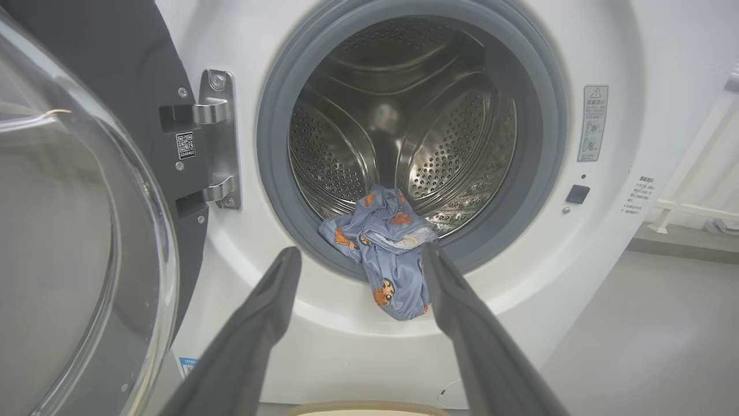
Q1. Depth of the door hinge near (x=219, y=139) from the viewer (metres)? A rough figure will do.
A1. About 0.28 m.

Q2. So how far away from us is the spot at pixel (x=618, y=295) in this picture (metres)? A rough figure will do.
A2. About 0.97 m.

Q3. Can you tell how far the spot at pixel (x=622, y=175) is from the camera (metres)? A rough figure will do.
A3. About 0.31 m.

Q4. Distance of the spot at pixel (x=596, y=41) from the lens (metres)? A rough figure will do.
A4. About 0.26 m.

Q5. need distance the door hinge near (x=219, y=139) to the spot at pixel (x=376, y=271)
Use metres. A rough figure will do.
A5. About 0.22 m.

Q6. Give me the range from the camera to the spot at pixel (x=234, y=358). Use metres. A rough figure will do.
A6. About 0.07 m.

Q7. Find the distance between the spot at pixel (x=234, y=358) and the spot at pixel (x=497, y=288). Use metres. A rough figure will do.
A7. About 0.41 m.

